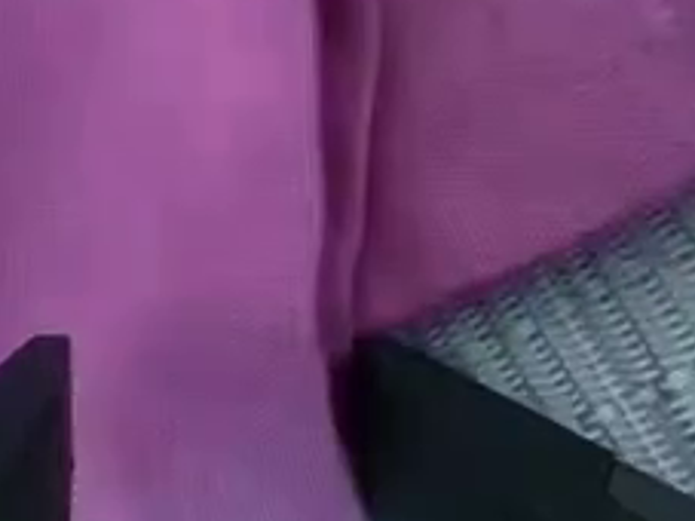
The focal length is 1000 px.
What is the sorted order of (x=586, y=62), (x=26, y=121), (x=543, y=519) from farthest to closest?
(x=26, y=121) → (x=586, y=62) → (x=543, y=519)

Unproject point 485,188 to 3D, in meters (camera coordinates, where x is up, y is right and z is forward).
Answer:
(0.007, 0.013, 0.104)

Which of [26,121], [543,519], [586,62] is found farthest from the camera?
[26,121]

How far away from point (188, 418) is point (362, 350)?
23 mm

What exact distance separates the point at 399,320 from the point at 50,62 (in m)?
0.058

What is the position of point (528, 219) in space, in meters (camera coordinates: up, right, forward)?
(0.004, 0.017, 0.101)

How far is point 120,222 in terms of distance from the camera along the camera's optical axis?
0.120 meters

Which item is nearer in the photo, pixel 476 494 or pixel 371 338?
pixel 476 494

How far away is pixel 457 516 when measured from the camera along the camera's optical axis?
84mm

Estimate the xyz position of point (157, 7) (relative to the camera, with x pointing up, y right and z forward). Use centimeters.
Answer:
(3.1, -2.3, 11.9)

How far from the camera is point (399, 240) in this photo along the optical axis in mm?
107

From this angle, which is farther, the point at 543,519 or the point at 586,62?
the point at 586,62

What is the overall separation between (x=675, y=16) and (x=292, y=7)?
1.51 inches

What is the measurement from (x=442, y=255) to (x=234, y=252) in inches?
0.89

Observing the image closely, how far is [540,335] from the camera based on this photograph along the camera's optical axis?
101 mm

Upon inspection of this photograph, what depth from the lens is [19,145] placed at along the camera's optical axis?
12.7 centimetres

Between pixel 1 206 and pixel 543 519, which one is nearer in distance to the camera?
pixel 543 519

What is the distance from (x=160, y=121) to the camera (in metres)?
0.118

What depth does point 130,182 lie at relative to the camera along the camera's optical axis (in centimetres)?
12.0

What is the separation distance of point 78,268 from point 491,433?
60 mm

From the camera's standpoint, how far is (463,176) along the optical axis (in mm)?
105

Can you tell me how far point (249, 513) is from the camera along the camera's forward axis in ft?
0.370
